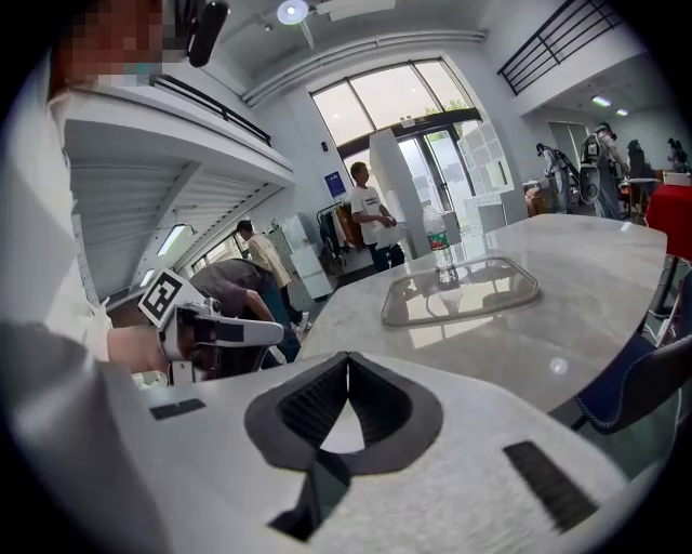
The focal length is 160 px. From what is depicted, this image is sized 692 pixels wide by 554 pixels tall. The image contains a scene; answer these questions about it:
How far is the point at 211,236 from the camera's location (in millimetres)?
3636

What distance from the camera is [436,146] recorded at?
8.928 feet

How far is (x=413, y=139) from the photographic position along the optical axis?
2778 mm

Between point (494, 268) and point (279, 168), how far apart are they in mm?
3293

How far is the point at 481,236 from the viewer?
608mm

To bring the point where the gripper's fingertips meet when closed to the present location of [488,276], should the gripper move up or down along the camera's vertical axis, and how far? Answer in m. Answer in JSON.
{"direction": "up", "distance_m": 0.041}

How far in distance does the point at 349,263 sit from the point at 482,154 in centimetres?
318.5

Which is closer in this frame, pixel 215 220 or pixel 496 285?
pixel 496 285

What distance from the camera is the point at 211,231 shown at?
11.738ft

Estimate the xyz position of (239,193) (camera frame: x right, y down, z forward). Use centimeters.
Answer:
(-221.5, -161.4, 280.0)

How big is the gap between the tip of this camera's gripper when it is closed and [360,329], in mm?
306

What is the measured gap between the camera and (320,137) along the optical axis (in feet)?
9.061

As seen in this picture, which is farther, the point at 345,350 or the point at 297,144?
the point at 297,144

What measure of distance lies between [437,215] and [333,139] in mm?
3641

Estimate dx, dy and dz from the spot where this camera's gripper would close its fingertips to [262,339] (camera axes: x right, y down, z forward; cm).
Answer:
(-8.8, 2.2, 5.6)

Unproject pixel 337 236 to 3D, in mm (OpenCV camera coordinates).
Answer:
(-171, -624, 2822)

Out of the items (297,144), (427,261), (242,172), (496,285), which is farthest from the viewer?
(297,144)

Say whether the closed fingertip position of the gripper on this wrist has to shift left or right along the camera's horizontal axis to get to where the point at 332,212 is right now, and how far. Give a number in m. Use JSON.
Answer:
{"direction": "left", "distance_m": 0.261}

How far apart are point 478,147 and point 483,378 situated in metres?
3.493

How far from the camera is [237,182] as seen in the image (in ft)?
7.791

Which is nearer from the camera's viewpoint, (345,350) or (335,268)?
(345,350)

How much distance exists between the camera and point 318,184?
3035 mm

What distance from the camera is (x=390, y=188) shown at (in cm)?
179.2

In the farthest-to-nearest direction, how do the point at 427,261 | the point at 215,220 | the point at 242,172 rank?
the point at 215,220 → the point at 242,172 → the point at 427,261

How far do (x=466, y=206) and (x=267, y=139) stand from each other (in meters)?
4.290

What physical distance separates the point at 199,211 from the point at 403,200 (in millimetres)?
3693

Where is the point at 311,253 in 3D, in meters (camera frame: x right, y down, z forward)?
(-0.647, -0.329, 2.904)
